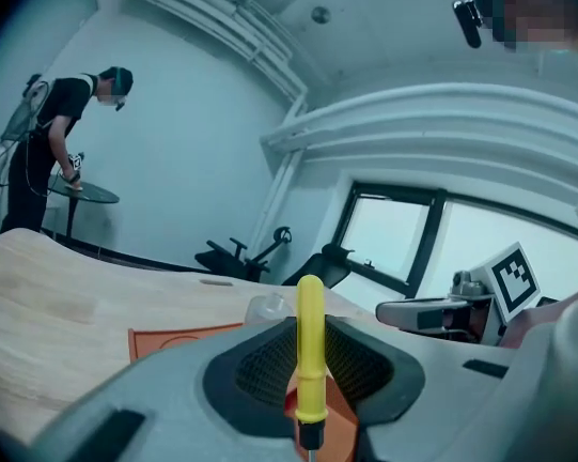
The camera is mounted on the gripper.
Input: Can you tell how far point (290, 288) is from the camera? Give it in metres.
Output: 0.754 metres
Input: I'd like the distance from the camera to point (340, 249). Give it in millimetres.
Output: 1305 millimetres
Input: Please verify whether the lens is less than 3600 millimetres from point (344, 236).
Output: Yes
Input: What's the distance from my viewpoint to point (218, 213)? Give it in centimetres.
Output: 198.1 centimetres
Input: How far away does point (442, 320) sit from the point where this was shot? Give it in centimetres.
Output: 10.6 centimetres
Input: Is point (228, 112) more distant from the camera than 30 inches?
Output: Yes
